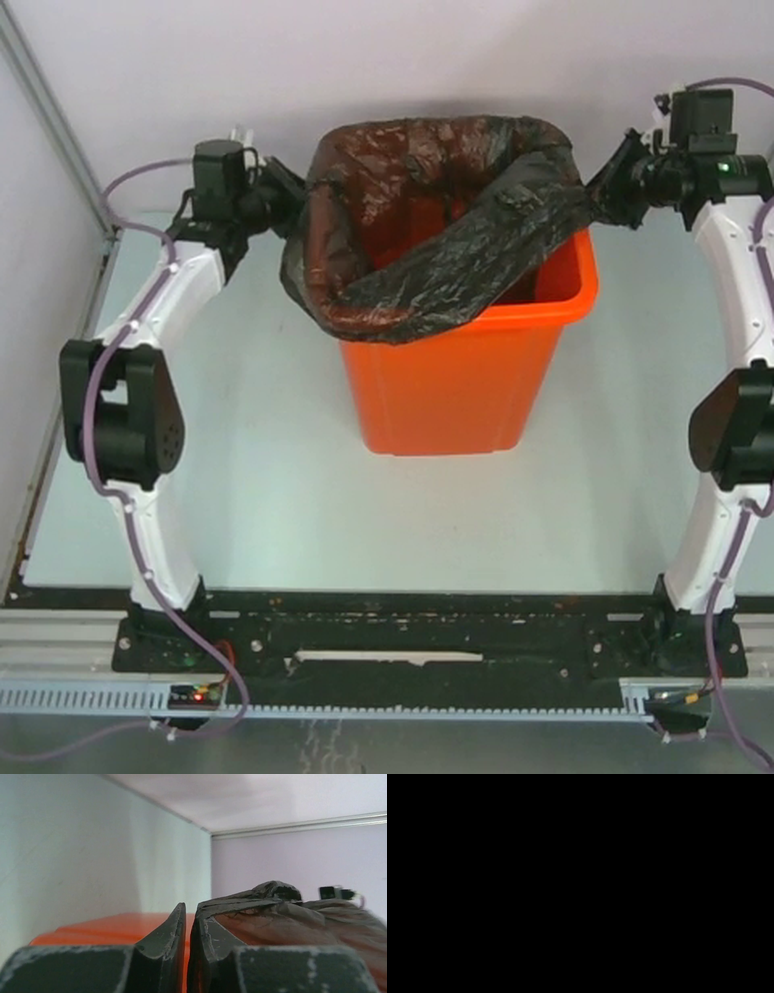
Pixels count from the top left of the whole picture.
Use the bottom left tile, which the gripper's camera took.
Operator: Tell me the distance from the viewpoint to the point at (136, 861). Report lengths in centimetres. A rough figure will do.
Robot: Approx. 46 centimetres.
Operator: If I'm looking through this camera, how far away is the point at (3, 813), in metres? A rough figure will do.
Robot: Approx. 0.25 metres.
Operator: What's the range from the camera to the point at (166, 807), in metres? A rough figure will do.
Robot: Approx. 0.55 metres.
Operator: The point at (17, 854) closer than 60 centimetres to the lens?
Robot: Yes.
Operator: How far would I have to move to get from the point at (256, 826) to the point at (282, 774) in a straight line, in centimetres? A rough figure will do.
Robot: Approx. 39 centimetres.
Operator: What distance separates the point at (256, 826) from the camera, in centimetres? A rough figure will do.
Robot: Approx. 78 centimetres.
